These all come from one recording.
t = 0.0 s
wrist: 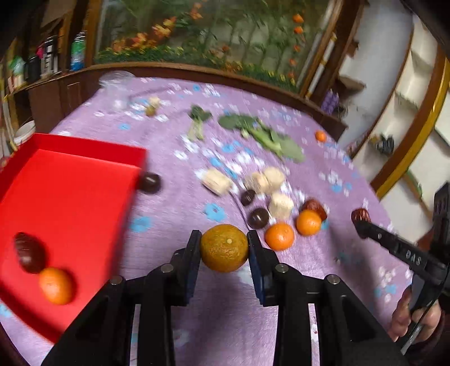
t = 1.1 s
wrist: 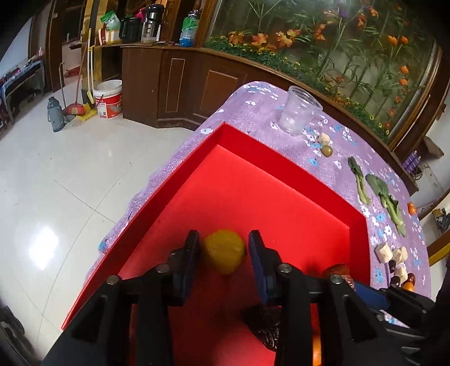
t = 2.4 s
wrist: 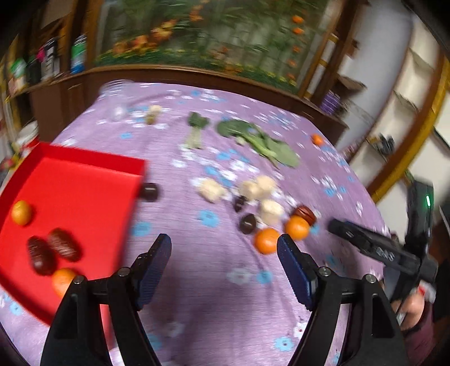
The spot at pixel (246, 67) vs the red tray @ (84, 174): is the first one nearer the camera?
no
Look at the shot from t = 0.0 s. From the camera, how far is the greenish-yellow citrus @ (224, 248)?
Looks like 10.1cm.
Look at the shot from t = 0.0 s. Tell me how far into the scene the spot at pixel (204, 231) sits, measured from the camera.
Close to 18.2cm.
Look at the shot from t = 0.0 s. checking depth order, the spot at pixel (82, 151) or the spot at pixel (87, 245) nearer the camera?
The spot at pixel (87, 245) is the nearer one.
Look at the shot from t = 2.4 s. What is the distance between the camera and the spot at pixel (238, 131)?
The spot at pixel (238, 131) sits about 39.0cm away.
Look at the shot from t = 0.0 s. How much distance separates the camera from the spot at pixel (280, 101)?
Approximately 127.7cm.
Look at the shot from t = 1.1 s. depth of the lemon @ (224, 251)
Roughly 10.5cm.
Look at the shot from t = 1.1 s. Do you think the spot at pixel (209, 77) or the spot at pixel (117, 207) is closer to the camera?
It's the spot at pixel (117, 207).
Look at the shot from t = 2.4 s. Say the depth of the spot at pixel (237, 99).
Its depth is about 59.4cm.
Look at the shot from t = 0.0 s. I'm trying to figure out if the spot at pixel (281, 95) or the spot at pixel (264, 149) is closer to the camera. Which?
The spot at pixel (264, 149) is in front.
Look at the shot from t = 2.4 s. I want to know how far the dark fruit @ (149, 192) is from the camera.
It's roughly 20.5cm from the lens.
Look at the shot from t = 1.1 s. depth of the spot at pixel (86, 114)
That's 124.1cm.
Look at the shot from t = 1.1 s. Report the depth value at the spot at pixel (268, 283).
6.9cm.
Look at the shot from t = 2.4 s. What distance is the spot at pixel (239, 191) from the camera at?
I'd estimate 26.6cm.
